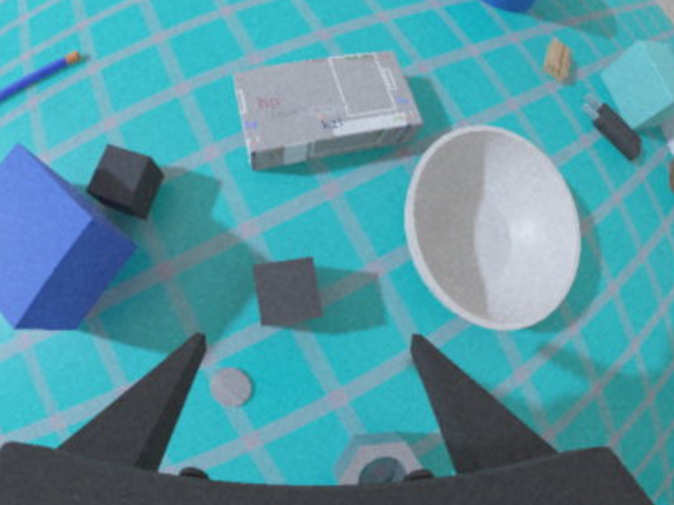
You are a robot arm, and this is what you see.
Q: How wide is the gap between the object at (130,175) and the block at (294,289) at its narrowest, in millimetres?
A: 67 mm
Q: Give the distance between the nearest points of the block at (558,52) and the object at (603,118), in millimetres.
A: 23 mm
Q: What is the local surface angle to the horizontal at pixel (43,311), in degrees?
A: 90 deg
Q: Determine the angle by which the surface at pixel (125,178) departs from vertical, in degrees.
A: 90 deg
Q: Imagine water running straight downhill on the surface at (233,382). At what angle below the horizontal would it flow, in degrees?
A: 0 deg
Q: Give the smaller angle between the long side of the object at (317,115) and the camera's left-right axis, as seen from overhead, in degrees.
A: 15 deg
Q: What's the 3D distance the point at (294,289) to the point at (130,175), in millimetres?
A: 98 mm
